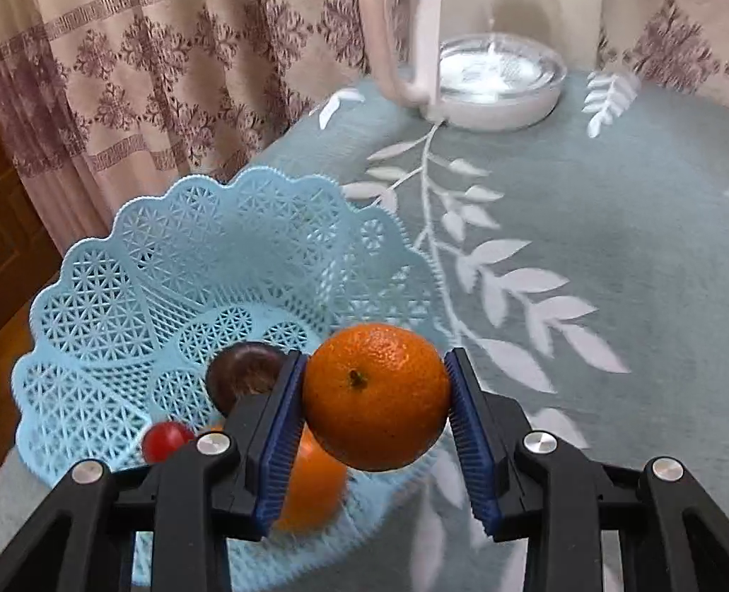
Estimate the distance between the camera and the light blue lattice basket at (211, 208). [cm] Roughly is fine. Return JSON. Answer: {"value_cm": 25}
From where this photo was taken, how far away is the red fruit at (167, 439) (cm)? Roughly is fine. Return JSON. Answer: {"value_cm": 18}
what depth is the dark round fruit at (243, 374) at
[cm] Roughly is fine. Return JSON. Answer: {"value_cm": 19}
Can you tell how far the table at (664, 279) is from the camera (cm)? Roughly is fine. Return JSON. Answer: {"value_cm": 22}
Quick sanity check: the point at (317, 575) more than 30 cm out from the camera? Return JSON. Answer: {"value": false}
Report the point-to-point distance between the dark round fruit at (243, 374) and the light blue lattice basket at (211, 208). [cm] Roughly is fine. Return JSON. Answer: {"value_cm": 11}
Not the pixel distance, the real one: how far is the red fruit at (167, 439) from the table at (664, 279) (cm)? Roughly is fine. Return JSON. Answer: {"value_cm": 29}
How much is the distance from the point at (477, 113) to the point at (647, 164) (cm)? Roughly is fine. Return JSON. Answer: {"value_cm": 15}
